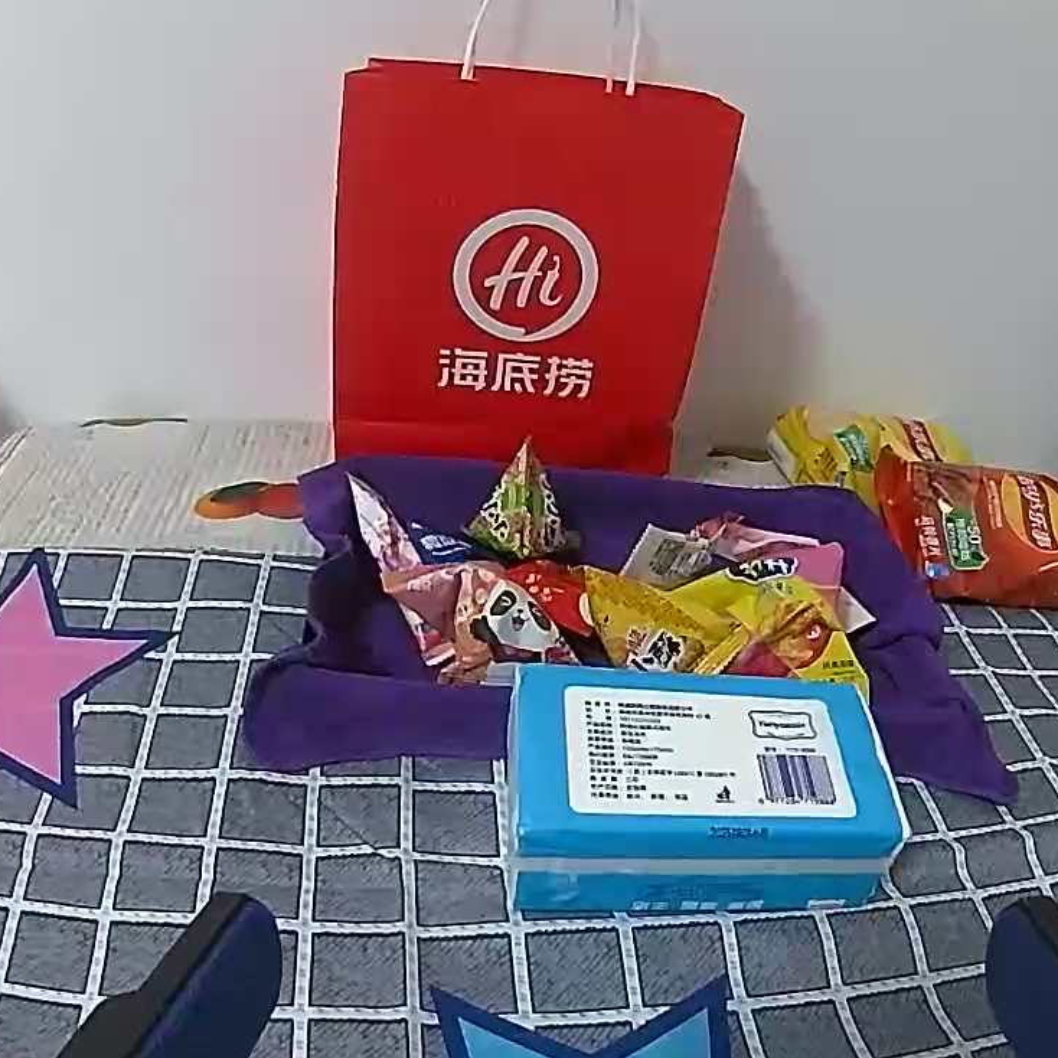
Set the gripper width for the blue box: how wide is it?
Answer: 9.7 cm.
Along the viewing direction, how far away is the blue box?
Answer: 32.8 cm.
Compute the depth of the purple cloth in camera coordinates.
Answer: 37.3 cm.
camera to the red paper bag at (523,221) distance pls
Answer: 45.4 cm.
